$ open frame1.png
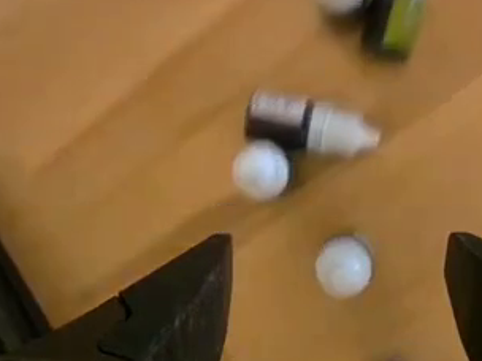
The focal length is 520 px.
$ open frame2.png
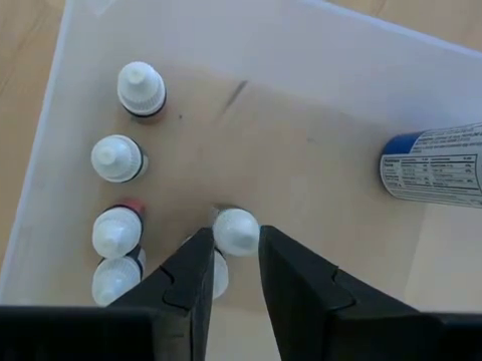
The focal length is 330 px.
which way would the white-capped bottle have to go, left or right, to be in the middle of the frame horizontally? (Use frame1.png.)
Left

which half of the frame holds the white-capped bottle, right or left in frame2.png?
Left

